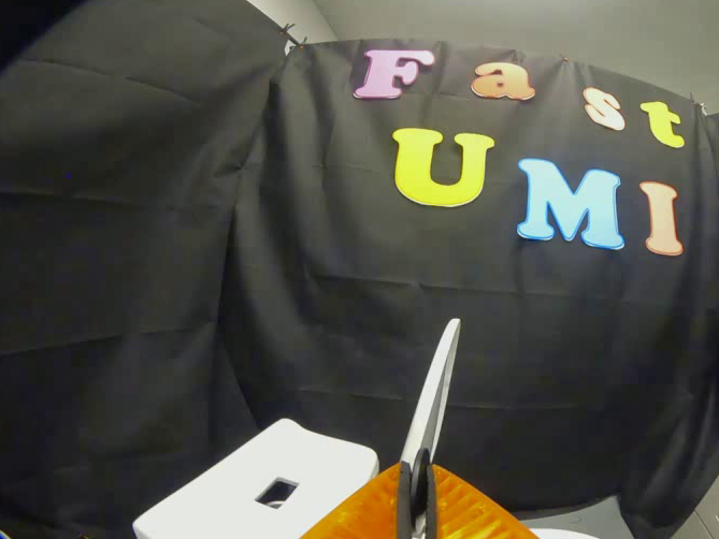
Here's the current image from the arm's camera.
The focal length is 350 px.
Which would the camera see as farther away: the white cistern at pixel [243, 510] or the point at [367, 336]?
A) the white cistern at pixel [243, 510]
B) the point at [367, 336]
B)
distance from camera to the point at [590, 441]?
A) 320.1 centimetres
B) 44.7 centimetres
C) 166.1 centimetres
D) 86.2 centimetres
D)
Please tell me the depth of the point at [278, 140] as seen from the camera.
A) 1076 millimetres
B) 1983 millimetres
A)
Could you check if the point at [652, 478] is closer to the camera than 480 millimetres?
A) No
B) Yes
A)
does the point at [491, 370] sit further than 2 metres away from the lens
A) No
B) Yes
A)
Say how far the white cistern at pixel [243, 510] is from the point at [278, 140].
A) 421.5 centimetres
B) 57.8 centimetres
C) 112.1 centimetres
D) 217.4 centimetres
C)
